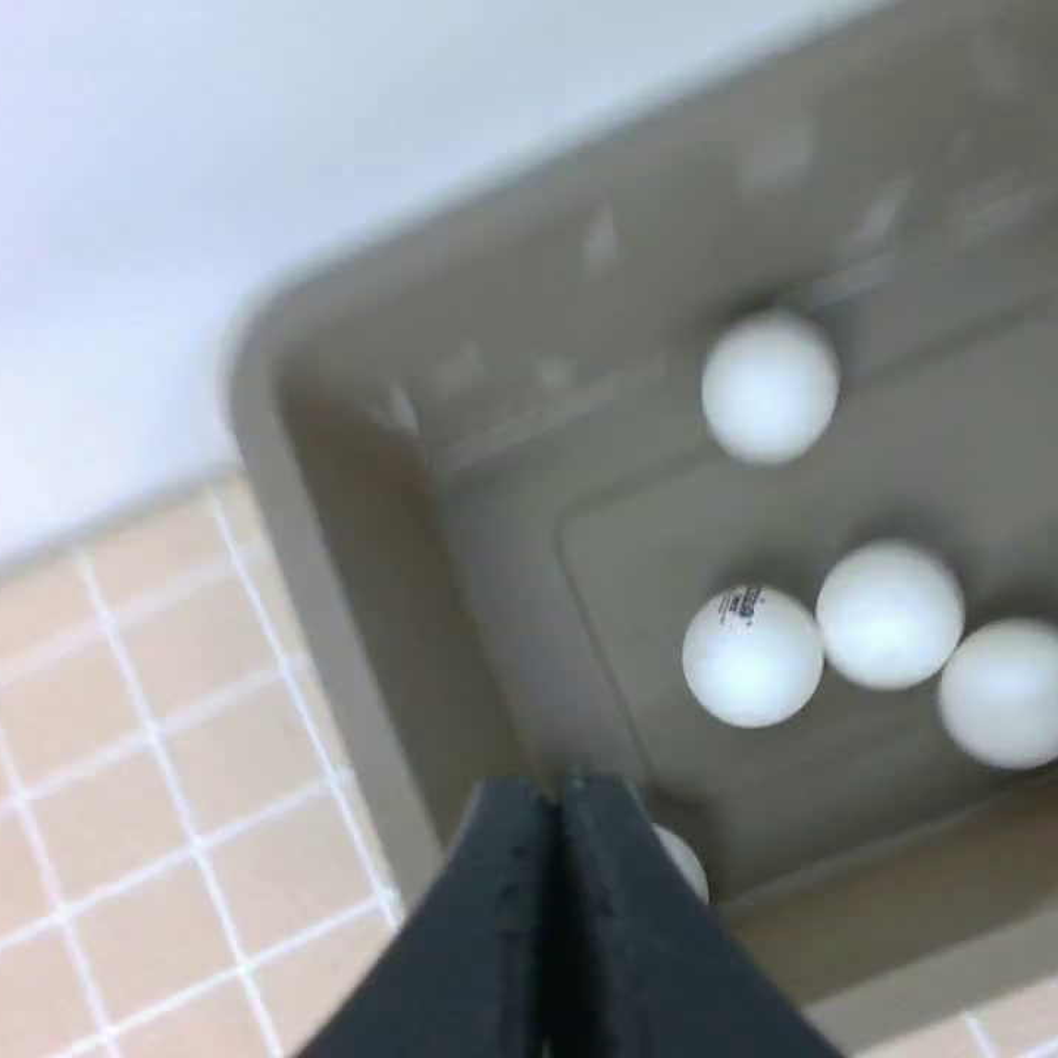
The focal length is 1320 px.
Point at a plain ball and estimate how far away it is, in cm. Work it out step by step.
Location: (770, 376)
Opposite edges: (770, 312), (770, 463)
Span in the image = 463 - 312 = 151 px
Physical span ≈ 4.6 cm
Depth = focal length · physical span / span in the image = 1320 · 4.6 / 151 = 40.2 cm
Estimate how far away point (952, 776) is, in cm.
39.7
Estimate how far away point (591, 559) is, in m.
0.427
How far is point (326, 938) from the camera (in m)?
0.415
